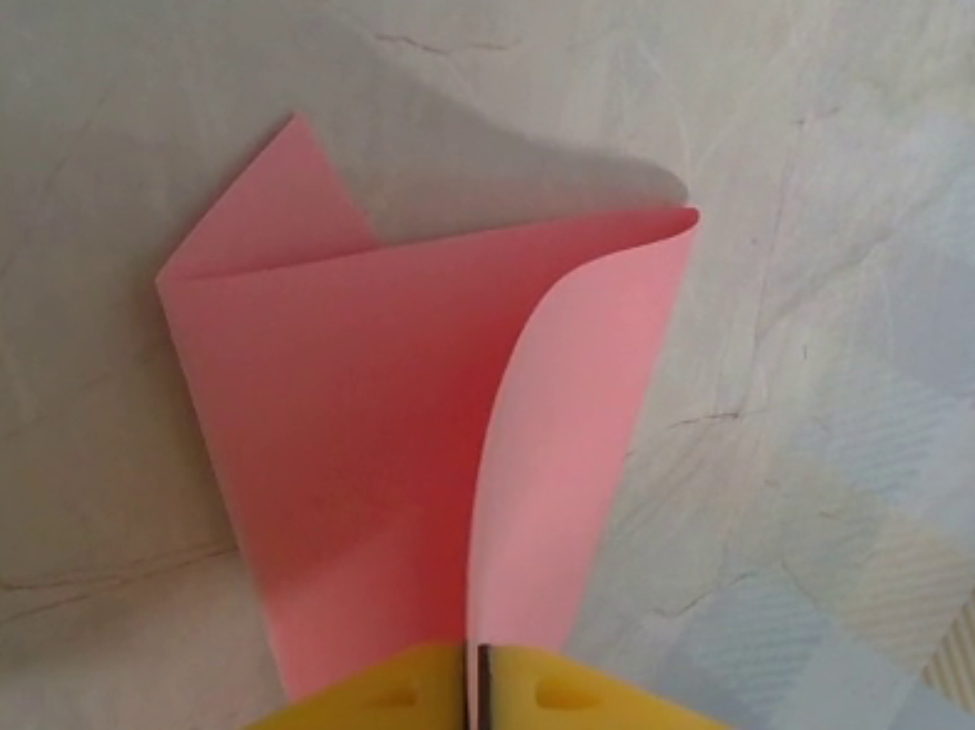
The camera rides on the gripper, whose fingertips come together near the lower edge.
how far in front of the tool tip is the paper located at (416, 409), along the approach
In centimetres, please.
2.4cm
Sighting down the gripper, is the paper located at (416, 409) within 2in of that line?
Yes
